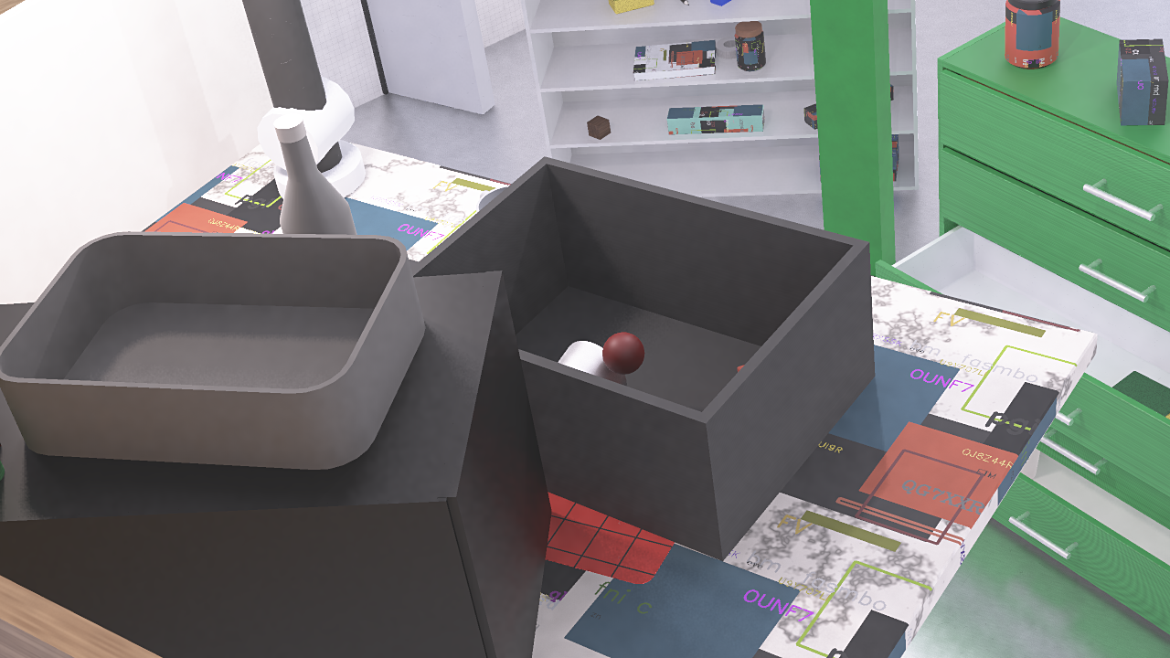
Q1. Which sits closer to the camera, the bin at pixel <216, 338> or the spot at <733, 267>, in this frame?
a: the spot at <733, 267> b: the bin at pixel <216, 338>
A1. b

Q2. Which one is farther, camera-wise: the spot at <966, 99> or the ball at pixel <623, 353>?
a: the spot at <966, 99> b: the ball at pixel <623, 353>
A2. a

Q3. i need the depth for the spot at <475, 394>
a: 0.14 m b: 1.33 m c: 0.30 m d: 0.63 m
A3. b

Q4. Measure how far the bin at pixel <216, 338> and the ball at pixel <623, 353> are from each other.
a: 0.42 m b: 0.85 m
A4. a

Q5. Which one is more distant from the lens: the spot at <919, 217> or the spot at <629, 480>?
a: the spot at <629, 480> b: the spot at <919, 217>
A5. b

